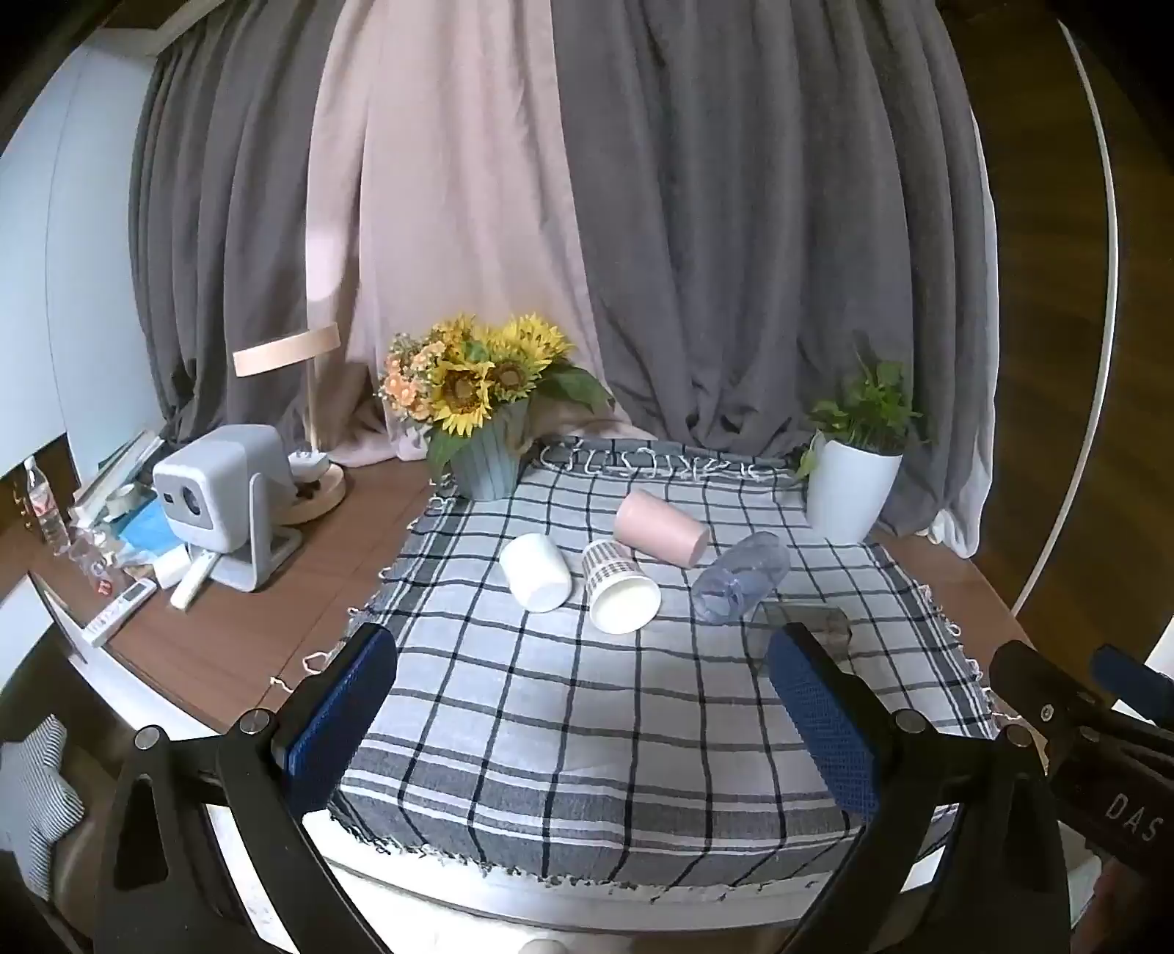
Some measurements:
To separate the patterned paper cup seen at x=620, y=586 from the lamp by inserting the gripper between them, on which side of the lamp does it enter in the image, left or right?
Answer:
right
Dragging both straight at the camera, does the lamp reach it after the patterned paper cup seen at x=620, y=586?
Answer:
yes
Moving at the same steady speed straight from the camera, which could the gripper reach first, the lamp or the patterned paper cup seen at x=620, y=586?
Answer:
the patterned paper cup
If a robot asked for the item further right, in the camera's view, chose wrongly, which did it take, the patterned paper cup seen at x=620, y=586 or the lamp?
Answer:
the lamp
